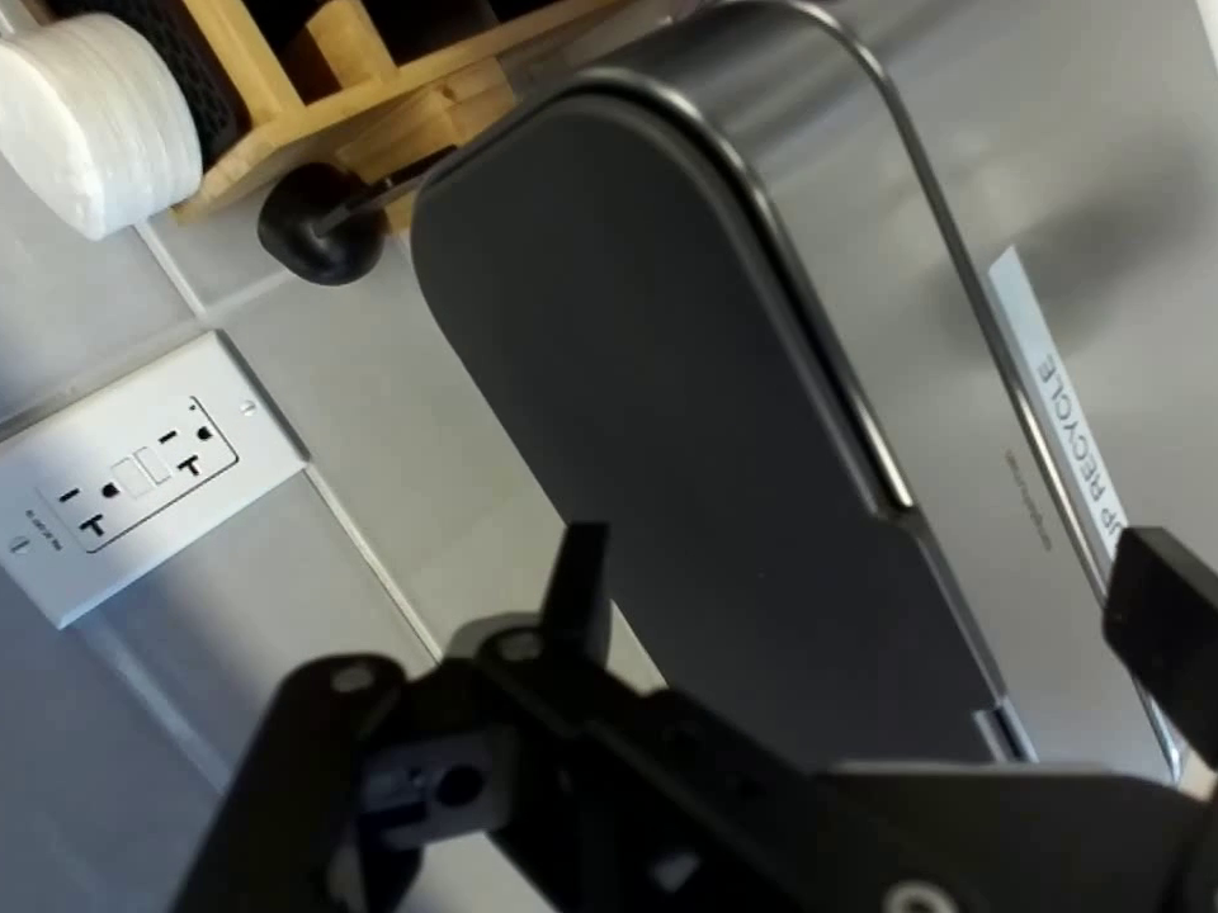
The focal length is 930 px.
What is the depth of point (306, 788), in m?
0.090
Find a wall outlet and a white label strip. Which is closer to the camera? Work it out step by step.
Wall outlet: at (108, 486), depth ~ 36.5 cm
White label strip: at (1049, 388), depth ~ 21.1 cm
Comparison: 21.1 < 36.5
Closer: white label strip
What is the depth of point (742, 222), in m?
0.158
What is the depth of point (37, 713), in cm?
35.3
